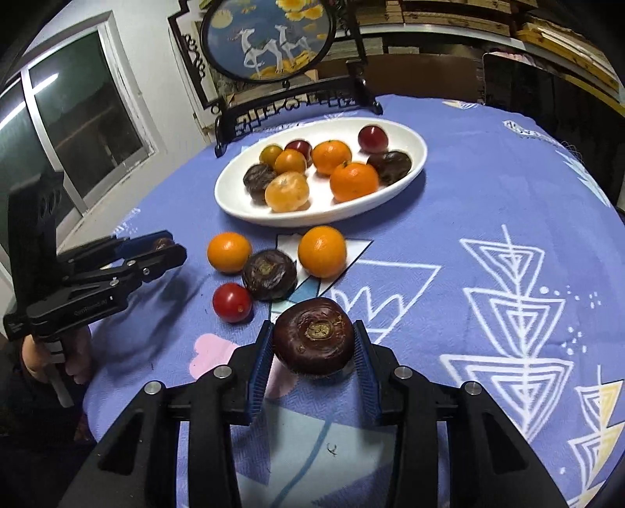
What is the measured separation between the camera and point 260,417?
0.119 meters

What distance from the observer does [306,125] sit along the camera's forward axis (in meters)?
0.348

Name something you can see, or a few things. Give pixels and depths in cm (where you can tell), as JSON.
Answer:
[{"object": "dark fruit", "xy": [270, 274], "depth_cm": 17.1}, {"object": "red tomato", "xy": [233, 303], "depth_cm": 15.6}, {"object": "window", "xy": [78, 117]}]

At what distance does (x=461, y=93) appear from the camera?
76.1 cm

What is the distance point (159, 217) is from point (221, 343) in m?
0.301

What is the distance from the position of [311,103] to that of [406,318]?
552 millimetres

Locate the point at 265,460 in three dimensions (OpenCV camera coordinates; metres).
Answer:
(-0.027, 0.107, 0.099)

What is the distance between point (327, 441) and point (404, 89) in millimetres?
1325

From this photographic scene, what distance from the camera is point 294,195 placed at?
21.5 cm

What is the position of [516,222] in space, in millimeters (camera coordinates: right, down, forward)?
(192, -41, 167)

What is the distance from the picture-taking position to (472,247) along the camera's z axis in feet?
0.544

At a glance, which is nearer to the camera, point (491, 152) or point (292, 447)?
point (292, 447)

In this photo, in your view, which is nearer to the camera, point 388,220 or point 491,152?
point 388,220

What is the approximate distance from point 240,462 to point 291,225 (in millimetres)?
181

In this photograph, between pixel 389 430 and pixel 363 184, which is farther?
pixel 363 184

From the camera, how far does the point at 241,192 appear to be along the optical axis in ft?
0.944

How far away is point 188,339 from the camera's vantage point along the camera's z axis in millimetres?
168

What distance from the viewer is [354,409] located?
4.47 inches
